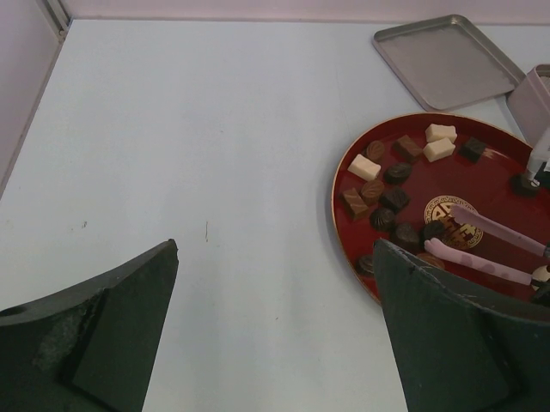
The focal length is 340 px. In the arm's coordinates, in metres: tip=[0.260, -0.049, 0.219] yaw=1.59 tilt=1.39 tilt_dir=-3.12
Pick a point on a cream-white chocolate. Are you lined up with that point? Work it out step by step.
Cream-white chocolate: pixel (362, 166)
Spot straight below the gripper: (270, 330)
Offset right in the picture: about 0.111 m
Offset up in the picture: about 0.189 m
Picture right, in the arm's axes = (cos(yaw), sin(yaw)) = (cos(1.59), sin(1.59)) = (-0.019, 1.000)
Picture up, in the arm's axes = (-sin(yaw), cos(yaw)) = (-1.000, -0.019)
Move = offset right * picture right + offset up * picture up = 0.111 * (-0.019, 1.000) + 0.189 * (-1.000, -0.019) = (-0.191, 0.107) m
Goal = tip + move = (0.260, -0.049) + (-0.191, 0.107) = (0.069, 0.058) m
Distance to move = sqrt((-0.191)^2 + 0.107^2) = 0.219 m
Lined up (within 0.02 m)? 0.219 >= 0.02, so no
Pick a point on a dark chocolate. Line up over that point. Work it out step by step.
Dark chocolate: pixel (382, 218)
Spot straight below the gripper: (270, 330)
Offset right in the picture: about 0.127 m
Offset up in the picture: about 0.120 m
Picture right, in the arm's axes = (cos(yaw), sin(yaw)) = (cos(1.59), sin(1.59)) = (-0.019, 1.000)
Picture up, in the arm's axes = (-sin(yaw), cos(yaw)) = (-1.000, -0.019)
Move = offset right * picture right + offset up * picture up = 0.127 * (-0.019, 1.000) + 0.120 * (-1.000, -0.019) = (-0.122, 0.125) m
Goal = tip + move = (0.260, -0.049) + (-0.122, 0.125) = (0.138, 0.076) m
Distance to move = sqrt((-0.122)^2 + 0.125^2) = 0.175 m
Lined up before moving (within 0.02 m)? 0.175 >= 0.02, so no
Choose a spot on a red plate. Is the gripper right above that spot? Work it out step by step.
Red plate: pixel (479, 184)
Spot straight below the gripper: (270, 330)
Offset right in the picture: about 0.264 m
Offset up in the picture: about 0.176 m
Picture right, in the arm's axes = (cos(yaw), sin(yaw)) = (cos(1.59), sin(1.59)) = (-0.019, 1.000)
Picture up, in the arm's axes = (-sin(yaw), cos(yaw)) = (-1.000, -0.019)
Move = offset right * picture right + offset up * picture up = 0.264 * (-0.019, 1.000) + 0.176 * (-1.000, -0.019) = (-0.181, 0.261) m
Goal = tip + move = (0.260, -0.049) + (-0.181, 0.261) = (0.079, 0.212) m
Distance to move = sqrt((-0.181)^2 + 0.261^2) = 0.318 m
Lined up (within 0.02 m)? 0.318 >= 0.02, so no
